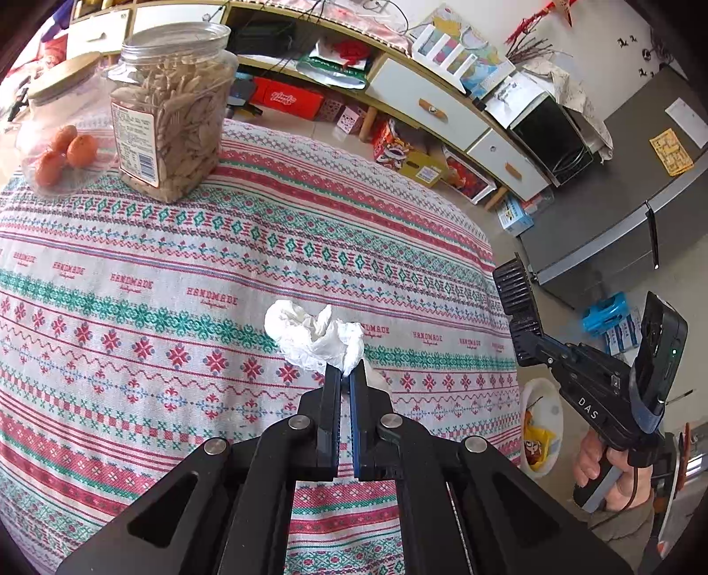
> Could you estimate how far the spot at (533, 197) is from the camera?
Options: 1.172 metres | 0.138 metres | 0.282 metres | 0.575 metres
1.172 metres
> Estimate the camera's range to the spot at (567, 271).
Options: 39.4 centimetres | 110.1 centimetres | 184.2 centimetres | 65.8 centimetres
110.1 centimetres
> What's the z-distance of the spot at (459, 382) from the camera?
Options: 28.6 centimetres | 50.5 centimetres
28.6 centimetres
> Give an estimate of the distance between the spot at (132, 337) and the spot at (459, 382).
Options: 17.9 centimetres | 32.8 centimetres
32.8 centimetres
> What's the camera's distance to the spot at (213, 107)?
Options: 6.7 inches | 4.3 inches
6.7 inches
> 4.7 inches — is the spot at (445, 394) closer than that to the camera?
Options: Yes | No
No
